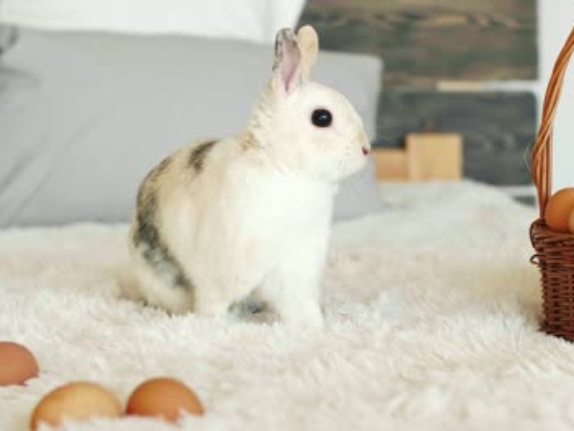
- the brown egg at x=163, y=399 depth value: 1.01 m
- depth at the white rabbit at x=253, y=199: 1.25 m
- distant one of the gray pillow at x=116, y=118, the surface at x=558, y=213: the gray pillow at x=116, y=118
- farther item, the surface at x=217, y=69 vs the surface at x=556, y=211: the surface at x=217, y=69
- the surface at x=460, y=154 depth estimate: 2.49 m
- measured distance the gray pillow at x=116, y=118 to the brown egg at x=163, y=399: 0.94 m
